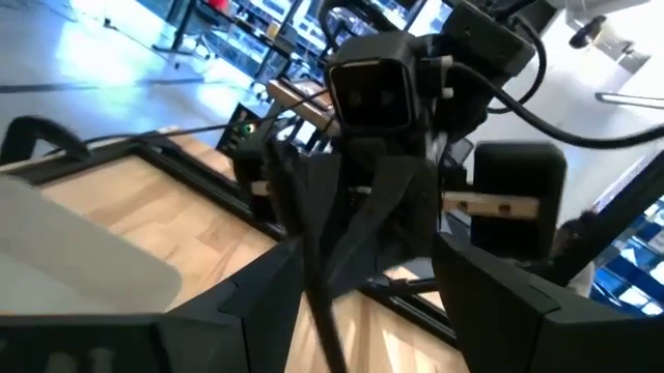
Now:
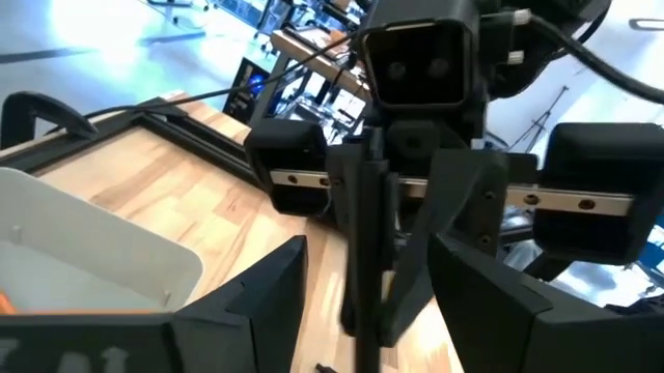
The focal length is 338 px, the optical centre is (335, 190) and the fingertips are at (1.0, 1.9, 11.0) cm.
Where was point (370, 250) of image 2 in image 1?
[329, 238]
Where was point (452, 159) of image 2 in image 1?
[392, 162]
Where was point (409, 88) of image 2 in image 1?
[365, 113]
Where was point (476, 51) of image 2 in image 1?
[414, 84]
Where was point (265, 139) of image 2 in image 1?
[248, 151]
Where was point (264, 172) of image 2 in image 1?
[246, 183]
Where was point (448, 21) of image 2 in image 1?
[390, 60]
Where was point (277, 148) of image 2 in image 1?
[257, 159]
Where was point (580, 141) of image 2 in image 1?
[494, 154]
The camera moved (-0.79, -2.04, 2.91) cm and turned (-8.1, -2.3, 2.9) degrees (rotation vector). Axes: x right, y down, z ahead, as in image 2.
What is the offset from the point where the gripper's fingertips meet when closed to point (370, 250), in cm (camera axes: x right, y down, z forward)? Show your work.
Same point in image 1: (329, 238)
Lens distortion: small
Corrected for the turn = (329, 238) rotated by (8.1, 2.3, -2.9) degrees = (344, 190)
Parallax in y = 190 − 250 = -60 px
Pixels from centre = 190 − 190 = 0 px
Depth = (focal length × move down − pixels from centre × move ahead) ÷ parallax = (338 × (-2.04) − 0 × 2.91) ÷ (-60) = (-689.52 − 0) ÷ (-60) = -689.52 ÷ (-60) = 11.5 cm
Right of the camera = (x − centre x) × depth ÷ focal length = (370 − 335) × 11.5 ÷ 338 = 1.2 cm
Down from the camera = (y − centre y) × depth ÷ focal length = (250 − 190) × 11.5 ÷ 338 = 2.0 cm
Offset = (right, down, depth) − fingertips = (1.2, 2.0, 11.5) − (1.0, 1.9, 11.0) = (0.2, 0.1, 0.5) cm
If I closed now, would that point be between the fingertips? yes
